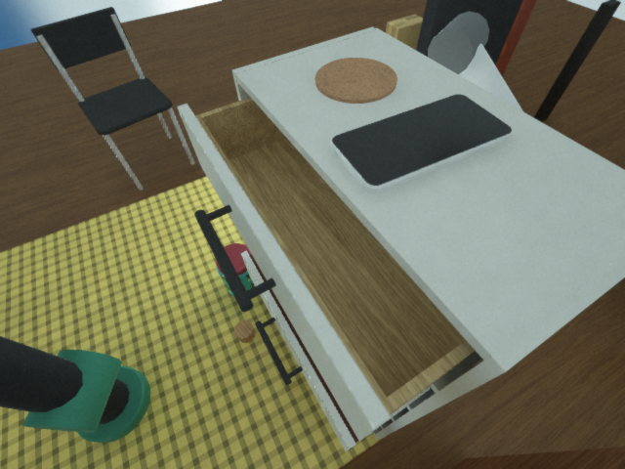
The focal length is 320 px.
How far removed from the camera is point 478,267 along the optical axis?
8.63 inches

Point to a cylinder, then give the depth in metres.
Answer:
(244, 331), 0.712 metres

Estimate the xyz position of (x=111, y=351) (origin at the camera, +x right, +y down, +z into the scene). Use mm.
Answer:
(-455, 264, 728)

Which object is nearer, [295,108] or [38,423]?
[295,108]

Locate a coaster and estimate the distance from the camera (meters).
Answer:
[355,80], 0.357 meters

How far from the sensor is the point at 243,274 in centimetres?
71.3

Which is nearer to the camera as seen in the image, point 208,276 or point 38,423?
point 38,423

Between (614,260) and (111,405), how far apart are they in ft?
2.441

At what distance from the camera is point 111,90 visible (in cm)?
199.5

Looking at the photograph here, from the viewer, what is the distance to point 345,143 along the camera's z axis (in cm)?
28.8

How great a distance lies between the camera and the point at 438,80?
36.0 centimetres

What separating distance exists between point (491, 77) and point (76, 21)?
2155 millimetres

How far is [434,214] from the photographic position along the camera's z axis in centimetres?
24.7

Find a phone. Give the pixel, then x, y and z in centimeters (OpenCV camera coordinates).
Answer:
[418, 142], at (9.4, -8.2, 28.6)

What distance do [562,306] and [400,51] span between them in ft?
1.127

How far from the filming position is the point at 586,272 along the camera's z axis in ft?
0.704

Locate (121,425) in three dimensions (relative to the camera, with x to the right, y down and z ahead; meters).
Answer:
(-0.362, 0.362, 0.610)

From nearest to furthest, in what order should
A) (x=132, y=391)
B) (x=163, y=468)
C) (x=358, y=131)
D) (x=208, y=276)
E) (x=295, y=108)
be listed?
(x=358, y=131)
(x=295, y=108)
(x=163, y=468)
(x=132, y=391)
(x=208, y=276)

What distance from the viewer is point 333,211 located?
385 mm

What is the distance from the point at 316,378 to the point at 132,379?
420mm
